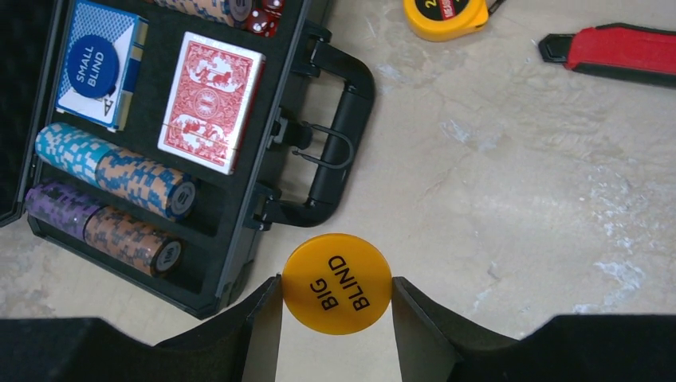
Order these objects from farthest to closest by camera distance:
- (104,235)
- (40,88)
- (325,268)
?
(40,88) → (104,235) → (325,268)

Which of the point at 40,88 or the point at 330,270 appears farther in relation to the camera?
the point at 40,88

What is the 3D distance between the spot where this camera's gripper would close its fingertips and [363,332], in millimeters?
178

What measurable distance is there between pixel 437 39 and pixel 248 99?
0.149m

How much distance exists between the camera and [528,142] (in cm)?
25.9

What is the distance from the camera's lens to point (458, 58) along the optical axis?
266 mm

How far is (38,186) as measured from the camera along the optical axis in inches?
11.67

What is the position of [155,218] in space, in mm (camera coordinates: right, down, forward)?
(-155, 19, 281)

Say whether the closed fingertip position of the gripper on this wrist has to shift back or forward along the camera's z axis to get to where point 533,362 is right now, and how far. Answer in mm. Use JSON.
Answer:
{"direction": "back", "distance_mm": 102}

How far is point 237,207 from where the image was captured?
0.262m

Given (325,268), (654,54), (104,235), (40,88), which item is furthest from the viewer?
(40,88)

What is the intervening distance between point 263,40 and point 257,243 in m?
0.169

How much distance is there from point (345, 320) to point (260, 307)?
6.5 cm

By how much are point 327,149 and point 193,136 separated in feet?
0.332

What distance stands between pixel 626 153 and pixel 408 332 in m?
0.241

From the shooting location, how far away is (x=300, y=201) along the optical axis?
0.995 ft

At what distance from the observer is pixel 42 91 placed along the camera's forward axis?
0.295 metres

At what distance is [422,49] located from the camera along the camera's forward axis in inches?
10.72

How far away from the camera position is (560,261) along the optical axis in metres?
0.259

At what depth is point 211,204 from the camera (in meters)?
0.287

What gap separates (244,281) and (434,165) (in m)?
0.194

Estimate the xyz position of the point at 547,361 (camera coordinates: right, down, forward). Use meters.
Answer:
(0.024, 0.020, 0.041)

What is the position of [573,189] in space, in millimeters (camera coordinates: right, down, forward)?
(170, -4, 254)

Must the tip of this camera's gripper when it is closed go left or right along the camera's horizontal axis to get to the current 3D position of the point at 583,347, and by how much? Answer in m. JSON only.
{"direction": "right", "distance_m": 0.027}

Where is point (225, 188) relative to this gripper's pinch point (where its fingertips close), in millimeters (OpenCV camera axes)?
(-88, -41, 117)

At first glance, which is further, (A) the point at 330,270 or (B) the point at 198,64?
(B) the point at 198,64
